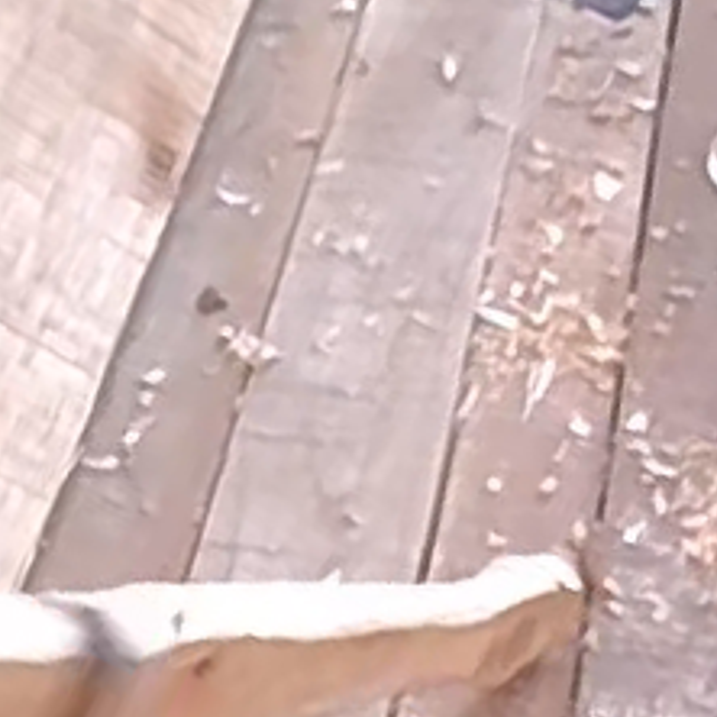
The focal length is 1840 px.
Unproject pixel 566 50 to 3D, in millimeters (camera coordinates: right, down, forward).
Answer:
(99, -146, 885)

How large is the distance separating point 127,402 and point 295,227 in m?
0.113

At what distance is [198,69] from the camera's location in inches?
33.70

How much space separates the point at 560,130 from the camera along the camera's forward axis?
0.847m

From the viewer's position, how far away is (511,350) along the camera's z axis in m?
0.761

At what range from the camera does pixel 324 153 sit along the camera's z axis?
85.2cm

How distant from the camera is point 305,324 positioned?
777 mm

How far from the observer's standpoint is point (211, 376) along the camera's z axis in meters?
0.768

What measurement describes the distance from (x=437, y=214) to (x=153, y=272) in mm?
126

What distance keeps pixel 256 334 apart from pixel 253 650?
38.3 centimetres

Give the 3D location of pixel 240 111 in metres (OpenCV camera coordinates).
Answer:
(-0.054, -0.114, 0.879)

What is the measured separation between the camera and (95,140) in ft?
2.631

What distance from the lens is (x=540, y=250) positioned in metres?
0.797

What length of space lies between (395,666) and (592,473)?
0.225 m

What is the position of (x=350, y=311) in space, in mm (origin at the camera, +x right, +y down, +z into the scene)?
(-3, -19, 779)

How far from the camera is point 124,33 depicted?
837mm

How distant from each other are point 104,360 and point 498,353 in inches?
6.27
